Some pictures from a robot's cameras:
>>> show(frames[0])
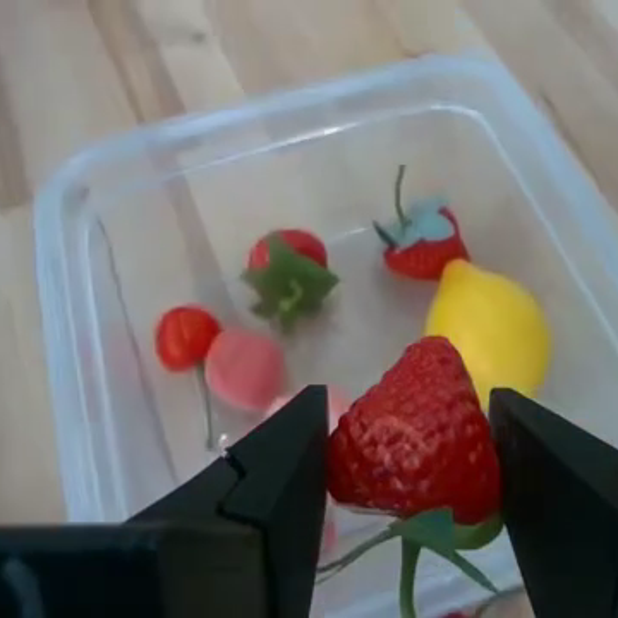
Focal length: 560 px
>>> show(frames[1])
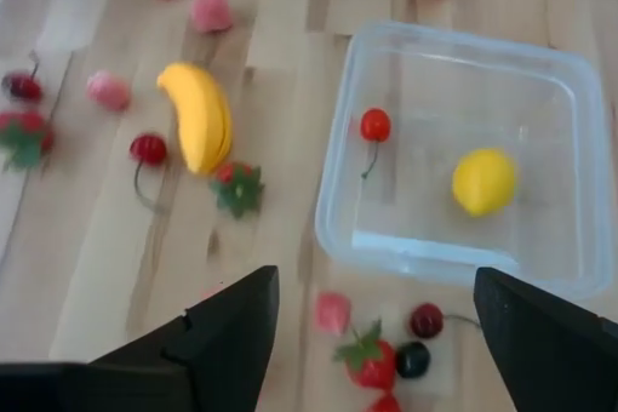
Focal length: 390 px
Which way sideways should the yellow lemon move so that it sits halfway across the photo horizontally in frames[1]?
Left
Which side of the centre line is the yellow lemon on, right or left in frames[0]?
Right
